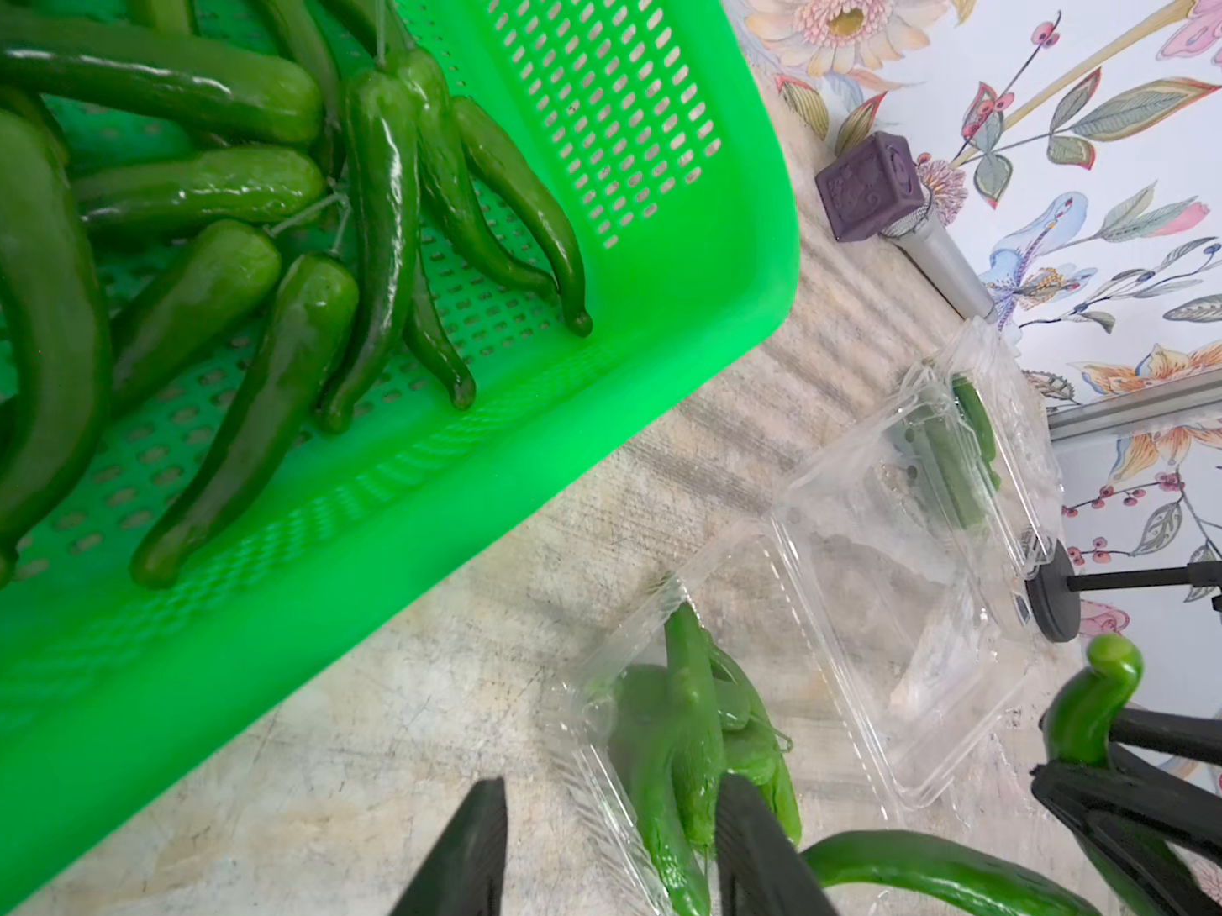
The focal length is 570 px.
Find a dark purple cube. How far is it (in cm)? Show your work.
Pixel: (867, 186)
Edge pixels: (823, 201), (915, 170)
Size in the image = √((915 − 823)² + (201 − 170)²) = 97 px
True size ≈ 7.4 cm
Depth = focal length × true size / size in the image = 570 × 7.4 / 97 = 43.5 cm
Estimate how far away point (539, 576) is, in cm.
23.7
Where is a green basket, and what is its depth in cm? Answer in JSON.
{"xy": [615, 81], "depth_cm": 23.5}
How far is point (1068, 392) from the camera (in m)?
0.757
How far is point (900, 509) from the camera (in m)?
0.444
